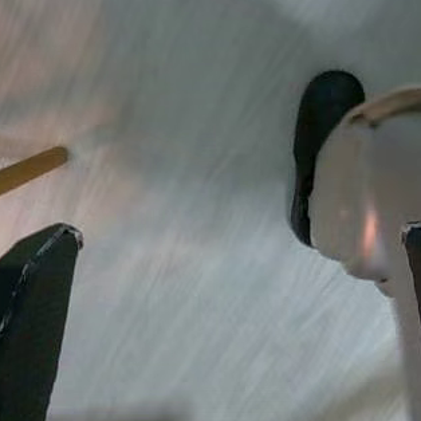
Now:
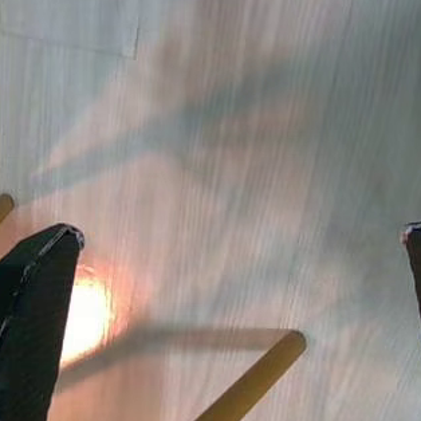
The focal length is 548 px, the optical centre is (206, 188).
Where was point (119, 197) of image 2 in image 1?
out of view
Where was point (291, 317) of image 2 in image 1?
[60, 135]
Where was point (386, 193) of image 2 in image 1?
[150, 46]
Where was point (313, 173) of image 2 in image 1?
[98, 18]
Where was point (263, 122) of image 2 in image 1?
out of view
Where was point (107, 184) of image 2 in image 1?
out of view
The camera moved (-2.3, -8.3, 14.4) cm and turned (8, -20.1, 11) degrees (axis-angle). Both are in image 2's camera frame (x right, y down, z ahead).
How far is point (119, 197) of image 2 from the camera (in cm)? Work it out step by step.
Match in image 1: out of view, so can't triangulate
Depth ≈ 57.5 cm
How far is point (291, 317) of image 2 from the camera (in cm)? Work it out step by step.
Match in image 1: (60, 135)
Lens distortion: small
With the camera's turn undone = (60, 135) rotated by (-8, 20.1, -11) degrees = (255, 222)
Shift in y = 222 − 317 = -95 px
Pixels from centre = 222 − 188 = 34 px
Depth = (focal length × move down − pixels from centre × move ahead) ÷ shift = (548 × (-8.3) − 34 × 14.4) ÷ (-95) = (-4548.4 − 489.6) ÷ (-95) = -5038 ÷ (-95) = 53.0 cm
